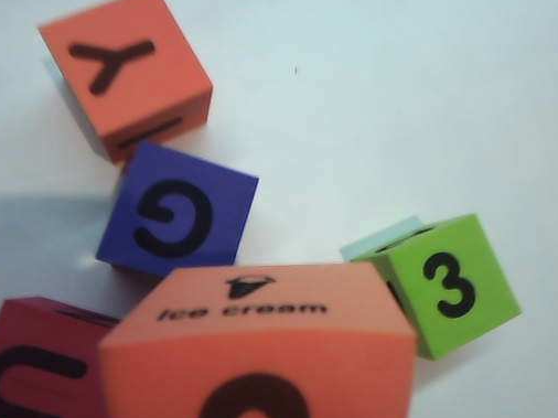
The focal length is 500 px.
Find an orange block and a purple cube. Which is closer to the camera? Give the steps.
Orange block: pixel (270, 365), depth ≈ 7.6 cm
Purple cube: pixel (182, 205), depth ≈ 20.0 cm
Depths: 7.6 < 20.0
Closer: orange block
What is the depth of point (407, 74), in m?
0.294
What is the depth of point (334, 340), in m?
0.078
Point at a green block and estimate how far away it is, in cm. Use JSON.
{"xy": [442, 271], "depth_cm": 22.5}
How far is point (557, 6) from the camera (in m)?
0.332
